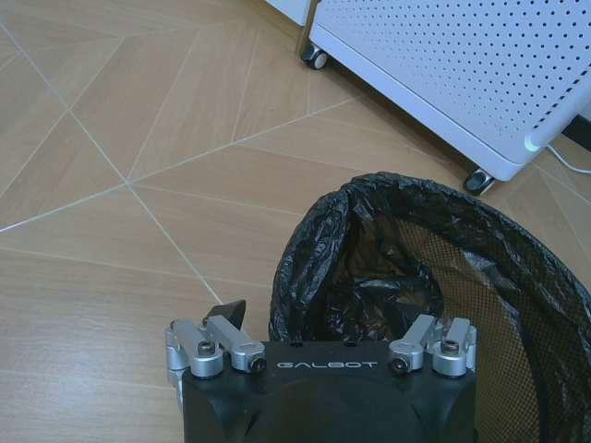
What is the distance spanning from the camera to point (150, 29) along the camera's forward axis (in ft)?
2.739

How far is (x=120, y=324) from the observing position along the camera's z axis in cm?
41.4

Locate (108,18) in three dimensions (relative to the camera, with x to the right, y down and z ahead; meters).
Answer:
(-0.433, -0.475, 0.823)

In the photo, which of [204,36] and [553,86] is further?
[204,36]

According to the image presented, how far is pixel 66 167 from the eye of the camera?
0.536 m

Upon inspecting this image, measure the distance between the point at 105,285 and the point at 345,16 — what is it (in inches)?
27.36

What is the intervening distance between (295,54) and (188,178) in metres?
0.518

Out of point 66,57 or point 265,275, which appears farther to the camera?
point 66,57

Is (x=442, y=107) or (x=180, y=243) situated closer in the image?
(x=180, y=243)

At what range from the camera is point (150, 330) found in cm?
41.7

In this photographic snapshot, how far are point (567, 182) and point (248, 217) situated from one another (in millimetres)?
754

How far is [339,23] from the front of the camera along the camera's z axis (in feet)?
2.559

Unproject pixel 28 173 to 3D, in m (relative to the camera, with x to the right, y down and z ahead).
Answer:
(-0.386, -0.076, 0.515)

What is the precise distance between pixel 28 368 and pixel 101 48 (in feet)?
2.141

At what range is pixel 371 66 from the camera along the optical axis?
0.768 m

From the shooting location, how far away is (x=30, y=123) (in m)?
0.575

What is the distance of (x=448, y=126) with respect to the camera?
0.698m
